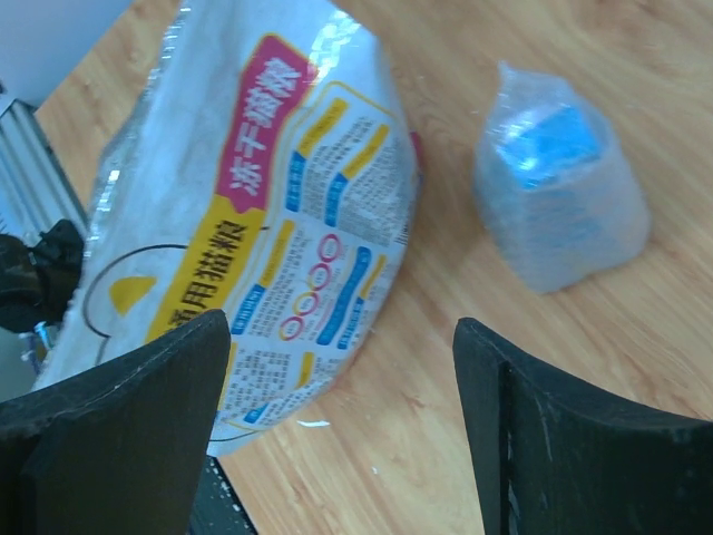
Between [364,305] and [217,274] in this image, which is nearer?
[217,274]

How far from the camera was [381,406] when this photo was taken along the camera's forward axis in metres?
0.43

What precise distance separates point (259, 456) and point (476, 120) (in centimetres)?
38.1

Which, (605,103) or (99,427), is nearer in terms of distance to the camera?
(99,427)

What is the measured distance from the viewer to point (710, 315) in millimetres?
355

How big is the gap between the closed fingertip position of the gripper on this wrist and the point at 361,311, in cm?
18.6

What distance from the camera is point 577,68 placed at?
1.334ft

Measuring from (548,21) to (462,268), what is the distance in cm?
23.2

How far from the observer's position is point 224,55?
208 millimetres

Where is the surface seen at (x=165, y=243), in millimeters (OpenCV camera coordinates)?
(-85, -11, 214)

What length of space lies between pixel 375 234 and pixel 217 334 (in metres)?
0.19

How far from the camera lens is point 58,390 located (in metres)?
0.09

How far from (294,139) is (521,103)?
0.11 m

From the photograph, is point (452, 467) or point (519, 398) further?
point (452, 467)

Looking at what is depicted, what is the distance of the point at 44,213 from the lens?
2.008 ft

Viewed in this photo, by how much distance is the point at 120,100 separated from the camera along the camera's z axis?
59.1 centimetres

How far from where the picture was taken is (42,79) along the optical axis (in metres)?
0.65

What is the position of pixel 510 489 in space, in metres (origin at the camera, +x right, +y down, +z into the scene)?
(0.030, 0.043, 0.092)

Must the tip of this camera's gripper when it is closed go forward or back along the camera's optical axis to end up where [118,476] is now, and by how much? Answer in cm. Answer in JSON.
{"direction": "back", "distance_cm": 6.7}

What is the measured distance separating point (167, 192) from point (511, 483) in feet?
0.58

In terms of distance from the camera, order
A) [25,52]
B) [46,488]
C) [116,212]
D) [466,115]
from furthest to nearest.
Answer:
[25,52] → [466,115] → [116,212] → [46,488]

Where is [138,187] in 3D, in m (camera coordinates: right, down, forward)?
(-0.091, -0.033, 0.200)

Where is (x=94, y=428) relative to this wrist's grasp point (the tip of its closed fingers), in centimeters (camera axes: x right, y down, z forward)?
(-3.6, 0.8, -7.4)

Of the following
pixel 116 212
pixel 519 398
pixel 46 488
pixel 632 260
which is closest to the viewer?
pixel 46 488

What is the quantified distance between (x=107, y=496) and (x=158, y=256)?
150 millimetres

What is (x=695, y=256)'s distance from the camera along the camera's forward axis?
1.187ft

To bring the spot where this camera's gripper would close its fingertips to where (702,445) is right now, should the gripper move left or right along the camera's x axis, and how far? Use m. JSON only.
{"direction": "right", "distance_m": 0.038}
